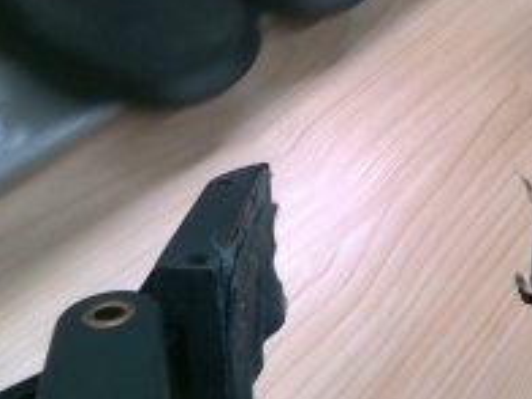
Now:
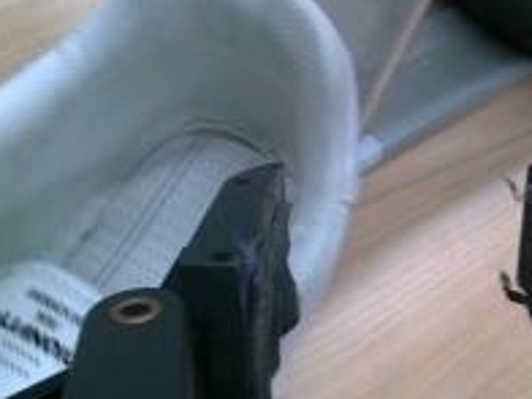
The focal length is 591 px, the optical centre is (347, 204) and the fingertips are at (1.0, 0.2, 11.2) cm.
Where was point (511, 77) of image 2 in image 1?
[86, 126]
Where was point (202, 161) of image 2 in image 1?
out of view
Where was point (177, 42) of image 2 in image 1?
out of view
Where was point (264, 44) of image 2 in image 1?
out of view
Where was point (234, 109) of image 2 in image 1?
out of view
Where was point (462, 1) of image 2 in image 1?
[15, 54]
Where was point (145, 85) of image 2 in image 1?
out of view
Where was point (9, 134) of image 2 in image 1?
out of view
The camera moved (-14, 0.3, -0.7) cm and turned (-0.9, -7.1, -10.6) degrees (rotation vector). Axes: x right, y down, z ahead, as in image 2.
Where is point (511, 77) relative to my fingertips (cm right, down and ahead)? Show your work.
Match in image 1: (86, 126)
Lens distortion: small
Corrected for the turn = (86, 126) rotated by (0.9, 7.1, 10.6) degrees = (187, 82)
Parallax in x = 187 − 511 = -324 px
Pixels from centre = 187 − 347 = -160 px
Depth = (focal length × move right − pixels from centre × move ahead) ÷ parallax = (591 × (-14) − (-160) × (-0.7)) ÷ (-324) = (-8274 − 112) ÷ (-324) = -8386 ÷ (-324) = 25.9 cm
Right of the camera = (x − centre x) × depth ÷ focal length = (511 − 347) × 25.9 ÷ 591 = 7.2 cm
Down from the camera = (y − centre y) × depth ÷ focal length = (77 − 204) × 25.9 ÷ 591 = -5.6 cm
From the fingertips = (right, down, depth) − fingertips = (7.2, -5.6, 25.9) − (1.0, 0.2, 11.2) = (6.2, -5.8, 14.7) cm
Would the fingertips close on that exact spot? no
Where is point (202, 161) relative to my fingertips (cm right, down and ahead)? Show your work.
Match in image 1: out of view, so can't triangulate
Estimated depth ≈ 18.5 cm
Right of the camera = (x − centre x) × depth ÷ focal length = (202 − 347) × 18.5 ÷ 591 = -4.5 cm
Down from the camera = (y − centre y) × depth ÷ focal length = (161 − 204) × 18.5 ÷ 591 = -1.3 cm
From the fingertips = (right, down, depth) − fingertips = (-4.5, -1.3, 18.5) − (1.0, 0.2, 11.2) = (-5.5, -1.5, 7.3) cm
Would the fingertips close on that exact spot? no
